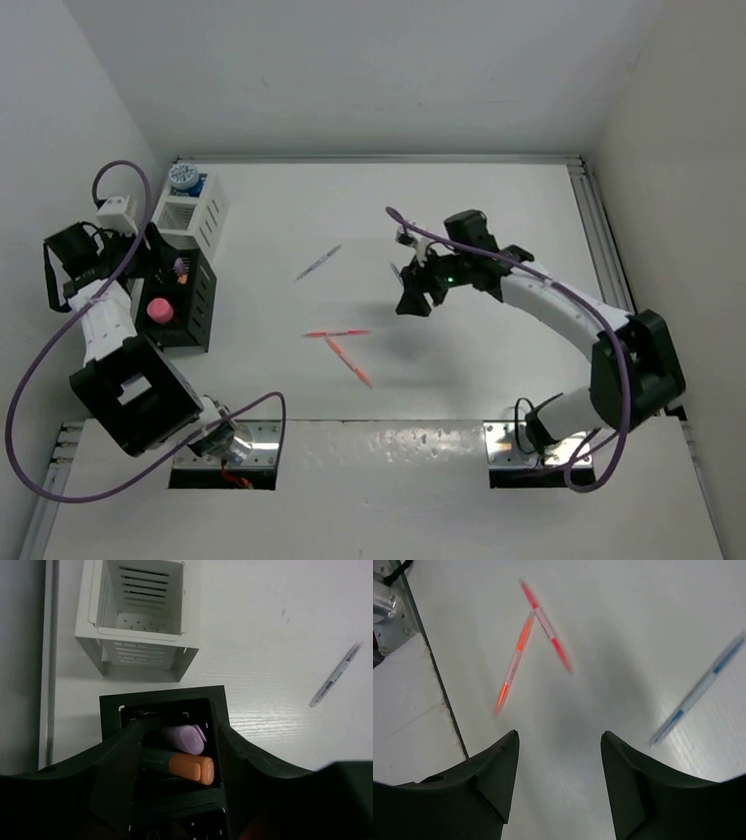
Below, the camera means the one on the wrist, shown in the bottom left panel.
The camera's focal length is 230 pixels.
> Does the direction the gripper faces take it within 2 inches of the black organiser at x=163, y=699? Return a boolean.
True
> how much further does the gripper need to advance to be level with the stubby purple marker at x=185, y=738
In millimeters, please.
~20 millimeters.
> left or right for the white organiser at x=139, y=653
Left.
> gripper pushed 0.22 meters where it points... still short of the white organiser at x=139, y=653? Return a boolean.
False
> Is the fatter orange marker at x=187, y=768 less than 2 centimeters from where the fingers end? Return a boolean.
False
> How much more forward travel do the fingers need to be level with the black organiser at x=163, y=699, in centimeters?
~4.2 centimeters.
